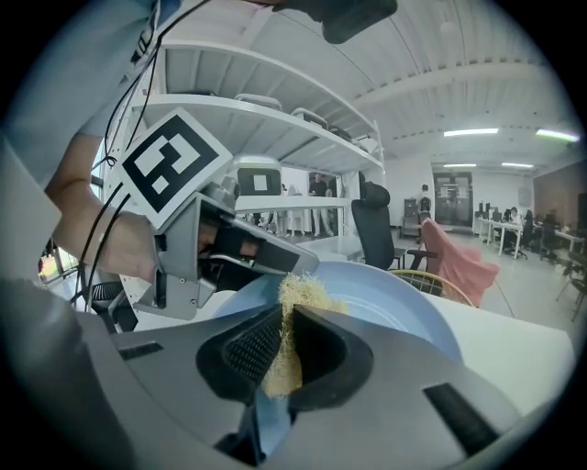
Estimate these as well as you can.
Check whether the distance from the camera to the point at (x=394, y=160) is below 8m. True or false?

true

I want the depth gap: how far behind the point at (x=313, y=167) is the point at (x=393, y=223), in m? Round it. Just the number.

2.6

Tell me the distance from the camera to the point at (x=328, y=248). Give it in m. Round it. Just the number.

1.2

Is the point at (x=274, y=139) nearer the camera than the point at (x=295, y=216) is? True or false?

true

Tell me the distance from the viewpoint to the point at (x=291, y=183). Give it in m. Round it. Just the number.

3.8

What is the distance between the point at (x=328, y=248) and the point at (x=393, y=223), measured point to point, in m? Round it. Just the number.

4.3

